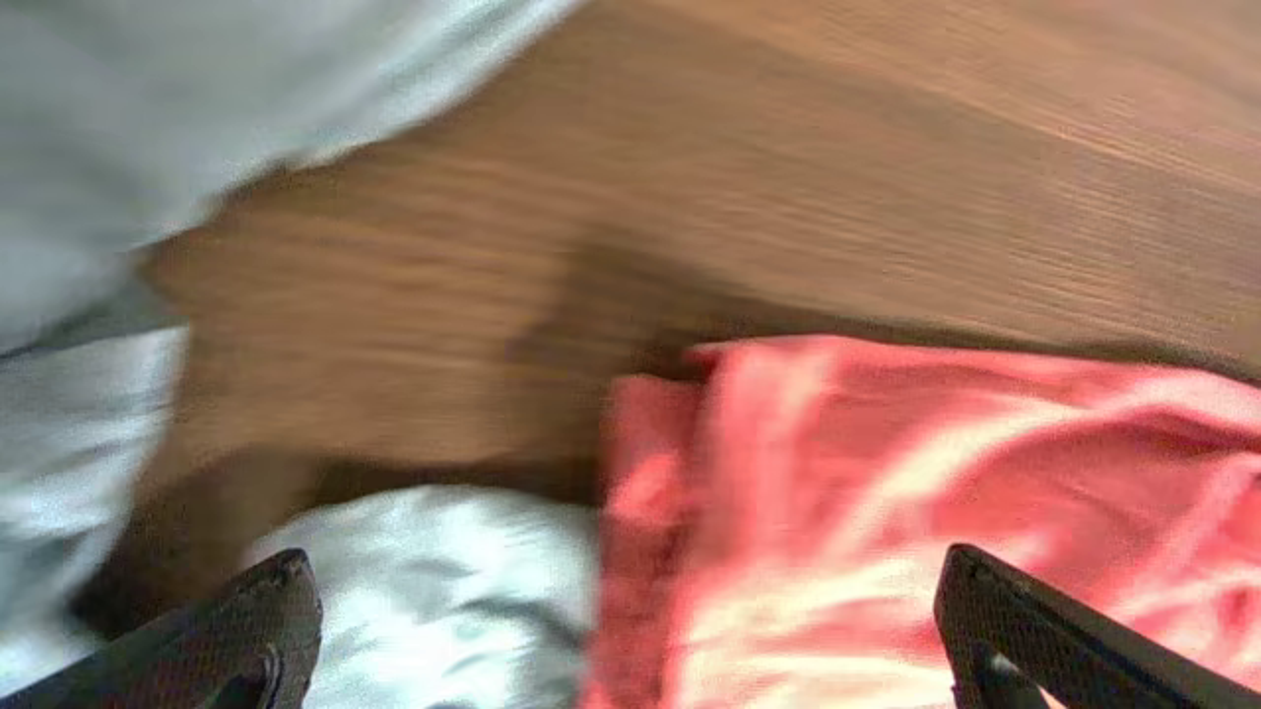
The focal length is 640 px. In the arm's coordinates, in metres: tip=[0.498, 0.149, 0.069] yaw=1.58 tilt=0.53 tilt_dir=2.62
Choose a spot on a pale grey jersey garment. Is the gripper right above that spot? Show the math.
Pale grey jersey garment: at (458, 568)
Spot straight below the gripper: (544, 481)
Offset right in the image ~ -0.022 m
Offset up in the image ~ -0.019 m
Image right, in the arm's axes = (cos(yaw), sin(yaw)) = (cos(1.58), sin(1.58)) = (-0.009, 1.000)
Image up, in the arm's axes = (-sin(yaw), cos(yaw)) = (-1.000, -0.009)
Move = offset right * image right + offset up * image up = -0.022 * (-0.009, 1.000) + (-0.019) * (-1.000, -0.009) = (0.019, -0.022) m
New position = tip + move = (0.498, 0.149) + (0.019, -0.022) = (0.517, 0.127) m
Length of the move = sqrt(0.019**2 + (-0.022)**2) = 0.029 m
Lined up (within 0.02 m)? 0.029 >= 0.02, so no
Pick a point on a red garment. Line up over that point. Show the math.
Red garment: at (852, 453)
Spot straight below the gripper: (544, 481)
Offset right in the image ~ 0.076 m
Offset up in the image ~ 0.009 m
Image right, in the arm's axes = (cos(yaw), sin(yaw)) = (cos(1.58), sin(1.58)) = (-0.009, 1.000)
Image up, in the arm's axes = (-sin(yaw), cos(yaw)) = (-1.000, -0.009)
Move = offset right * image right + offset up * image up = 0.076 * (-0.009, 1.000) + 0.009 * (-1.000, -0.009) = (-0.010, 0.076) m
New position = tip + move = (0.498, 0.149) + (-0.010, 0.076) = (0.488, 0.225) m
Length of the move = sqrt((-0.010)**2 + 0.076**2) = 0.077 m
Lined up already (within 0.02 m)? 0.077 >= 0.02, so no
